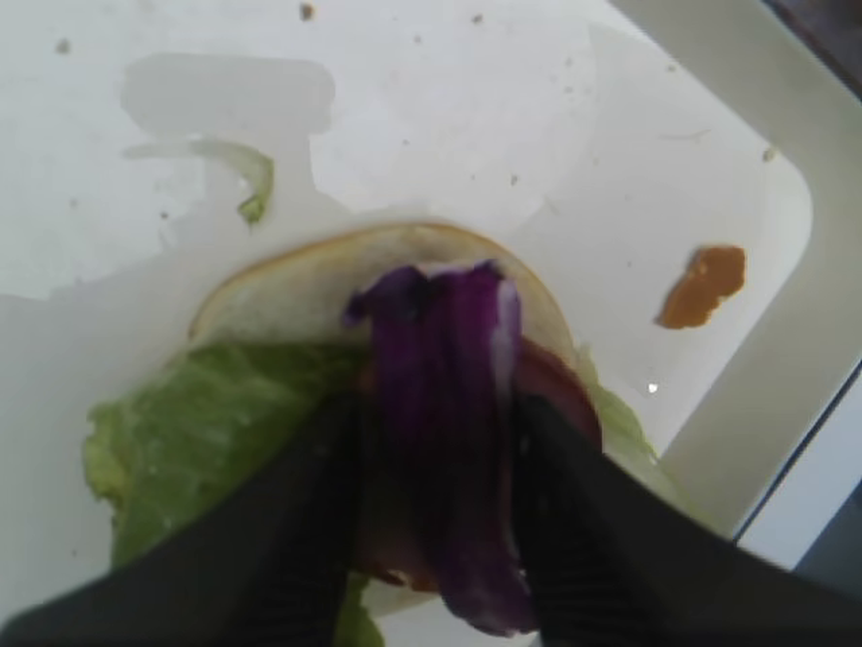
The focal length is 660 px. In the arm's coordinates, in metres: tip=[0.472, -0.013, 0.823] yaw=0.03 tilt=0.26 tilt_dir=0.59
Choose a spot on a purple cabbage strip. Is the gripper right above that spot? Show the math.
Purple cabbage strip: at (445, 405)
Spot straight below the gripper: (438, 444)
Offset right in the picture: about -0.002 m
Offset up in the picture: about 0.013 m
Picture right, in the arm's axes = (cos(yaw), sin(yaw)) = (cos(0.03), sin(0.03)) = (1.000, 0.030)
Picture up, in the arm's axes = (-sin(yaw), cos(yaw)) = (-0.030, 1.000)
Move = offset right * picture right + offset up * picture up = -0.002 * (1.000, 0.030) + 0.013 * (-0.030, 1.000) = (-0.002, 0.013) m
Goal = tip + move = (0.472, -0.013) + (-0.002, 0.013) = (0.470, 0.000) m
Distance to move = sqrt((-0.002)^2 + 0.013^2) = 0.013 m
Lined up (within 0.02 m)? 0.013 < 0.02, so yes
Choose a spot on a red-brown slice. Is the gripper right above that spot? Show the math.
Red-brown slice: at (560, 391)
Spot straight below the gripper: (438, 444)
Offset right in the picture: about 0.023 m
Offset up in the picture: about 0.008 m
Picture right, in the arm's axes = (cos(yaw), sin(yaw)) = (cos(0.03), sin(0.03)) = (1.000, 0.030)
Picture up, in the arm's axes = (-sin(yaw), cos(yaw)) = (-0.030, 1.000)
Move = offset right * picture right + offset up * picture up = 0.023 * (1.000, 0.030) + 0.008 * (-0.030, 1.000) = (0.023, 0.009) m
Goal = tip + move = (0.472, -0.013) + (0.023, 0.009) = (0.495, -0.004) m
Distance to move = sqrt(0.023^2 + 0.009^2) = 0.025 m
Lined up (within 0.02 m)? 0.025 >= 0.02, so no
